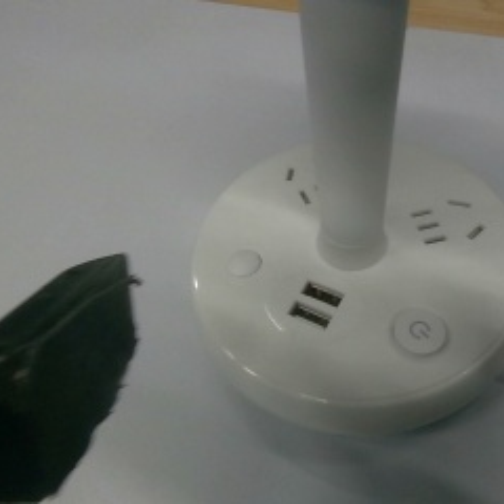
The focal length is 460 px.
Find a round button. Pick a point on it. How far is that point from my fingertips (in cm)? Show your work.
Where the fingertips would meet: pixel (325, 278), depth ≈ 11.2 cm
Round button: pixel (418, 326), depth ≈ 13.8 cm
Ahead = object depth − fingertip depth = 13.8 − 11.2 = 2.6 cm
Right of the fingertips ≈ 3.0 cm
Down from the fingertips ≈ 1.6 cm
Total distance = √(ahead² + right² + down²) = √(2.6² + 3.0² + 1.6²) = 4.3 cm
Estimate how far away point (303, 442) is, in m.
0.151
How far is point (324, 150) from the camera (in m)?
0.121
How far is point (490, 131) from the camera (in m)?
0.230
